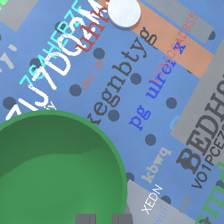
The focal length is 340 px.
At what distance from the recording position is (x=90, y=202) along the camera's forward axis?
8.48 inches

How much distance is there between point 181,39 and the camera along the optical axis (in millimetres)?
255

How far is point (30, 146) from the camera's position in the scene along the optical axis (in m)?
0.211

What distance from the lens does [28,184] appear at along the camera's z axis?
0.684 ft

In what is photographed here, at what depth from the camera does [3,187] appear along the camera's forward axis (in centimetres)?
20.4

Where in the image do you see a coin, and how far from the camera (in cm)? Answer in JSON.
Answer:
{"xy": [123, 11], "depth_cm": 24.4}

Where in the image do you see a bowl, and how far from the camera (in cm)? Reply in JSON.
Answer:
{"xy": [41, 185], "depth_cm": 21.1}

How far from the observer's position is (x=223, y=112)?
0.255 m

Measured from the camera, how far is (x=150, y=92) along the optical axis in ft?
0.797

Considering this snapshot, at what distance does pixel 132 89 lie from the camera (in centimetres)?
24.0

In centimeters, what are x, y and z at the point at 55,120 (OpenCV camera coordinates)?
(-3.4, 0.5, 20.6)
